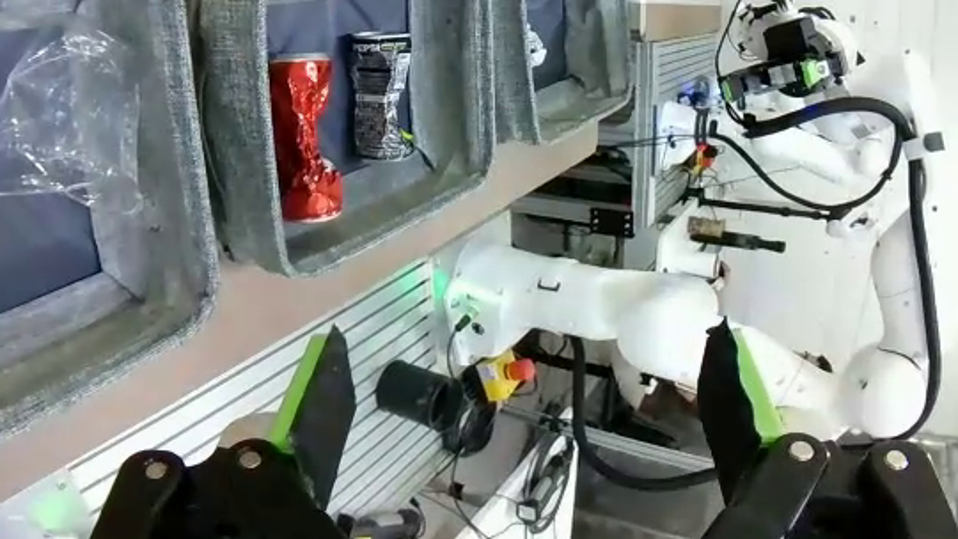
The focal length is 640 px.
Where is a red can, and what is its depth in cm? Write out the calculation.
Pixel: (297, 77)
Edges: (298, 56), (313, 220)
Size in the image = √((313 − 298)² + (220 − 56)²) = 165 px
Real size ≈ 12.1 cm
Depth = focal length × real size ÷ size in the image = 640 × 12.1 ÷ 165 = 46.9 cm
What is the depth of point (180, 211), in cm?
35.5
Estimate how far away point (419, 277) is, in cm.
93.5
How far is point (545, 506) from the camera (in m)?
1.17
